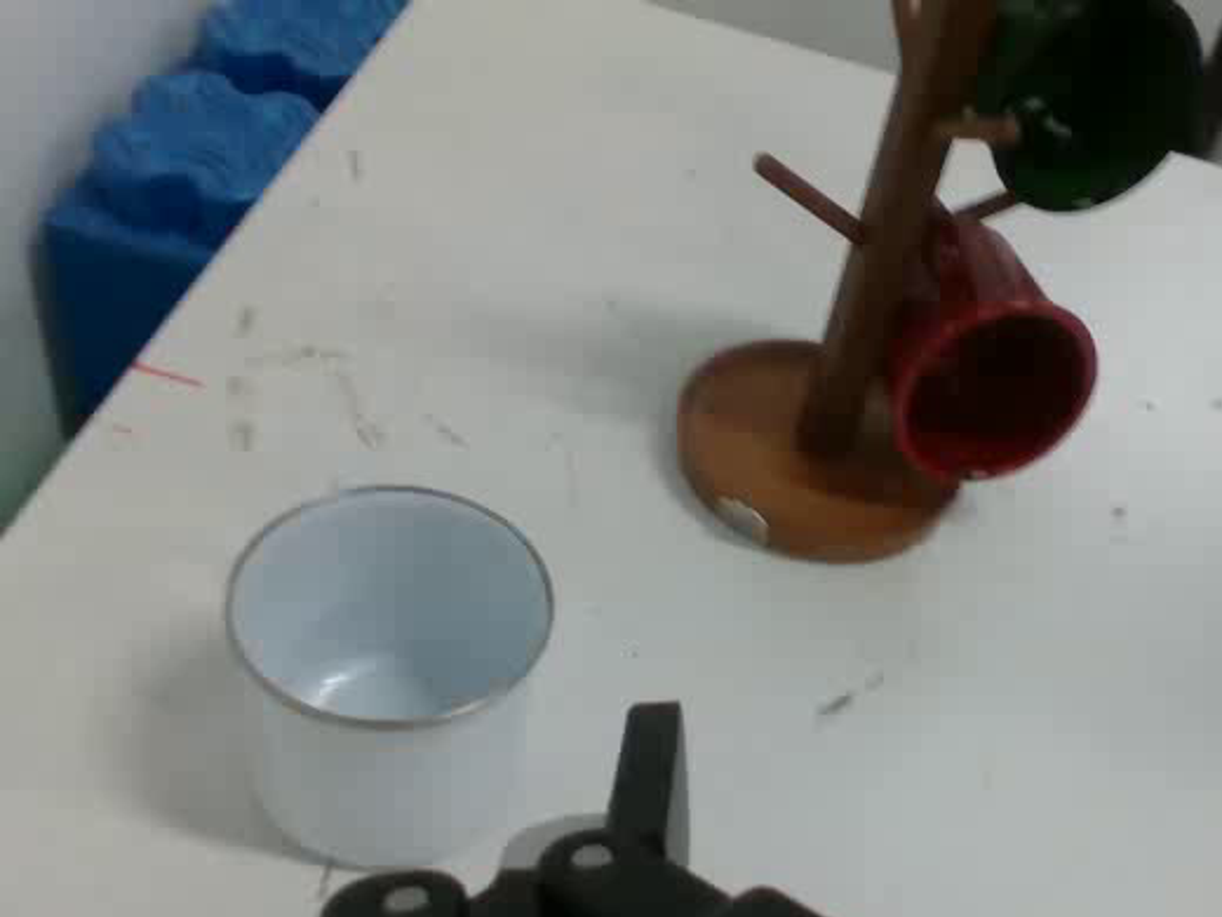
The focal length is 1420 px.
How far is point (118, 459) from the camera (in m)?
0.63
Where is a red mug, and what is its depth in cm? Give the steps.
Pixel: (995, 365)
Endpoints: (950, 479), (1025, 269)
Apparent span = sqrt((1025 - 950)^2 + (479 - 269)^2) = 223 px
True span ≈ 10.2 cm
Depth = focal length * true span / apparent span = 1420 * 10.2 / 223 = 65.0 cm
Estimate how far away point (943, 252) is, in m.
0.63
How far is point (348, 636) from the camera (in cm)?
54.3
